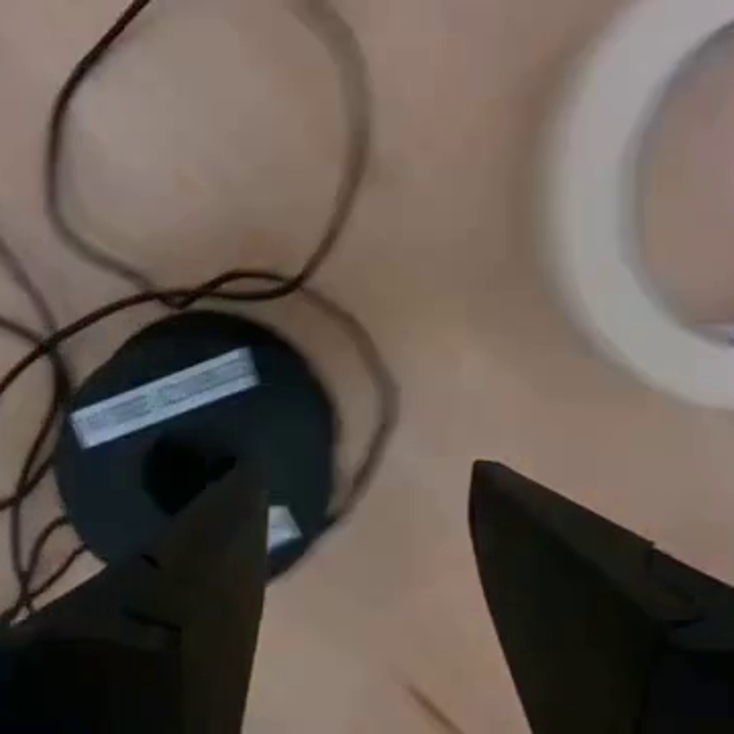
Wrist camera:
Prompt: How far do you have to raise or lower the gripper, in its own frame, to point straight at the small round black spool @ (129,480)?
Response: Down 2.1 cm

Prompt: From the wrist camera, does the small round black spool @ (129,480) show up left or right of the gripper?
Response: Left

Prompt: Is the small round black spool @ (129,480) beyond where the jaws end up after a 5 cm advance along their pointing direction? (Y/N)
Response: N

